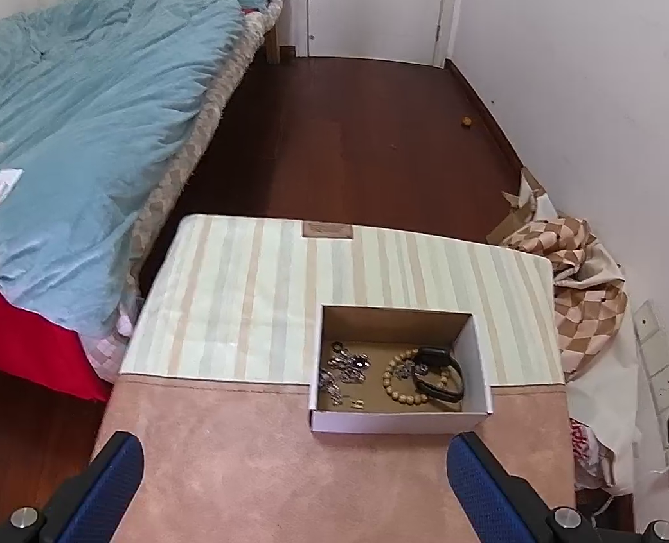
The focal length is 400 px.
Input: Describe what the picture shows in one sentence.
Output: An open box holding a beaded bracelet, a black wristband and some small metallic jewelry sits on a striped and brown surface, with a bed covered in blue bedding beside it and two gripper fingers at the bottom edge.
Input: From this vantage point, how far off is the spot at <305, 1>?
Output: 193.5cm
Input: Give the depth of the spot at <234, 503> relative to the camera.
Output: 34.0cm
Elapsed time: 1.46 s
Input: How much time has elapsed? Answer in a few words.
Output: 1.46 s
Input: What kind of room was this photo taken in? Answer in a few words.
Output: A bedroom
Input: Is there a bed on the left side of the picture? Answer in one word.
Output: Yes
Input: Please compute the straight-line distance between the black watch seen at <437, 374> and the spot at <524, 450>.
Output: 14.4cm
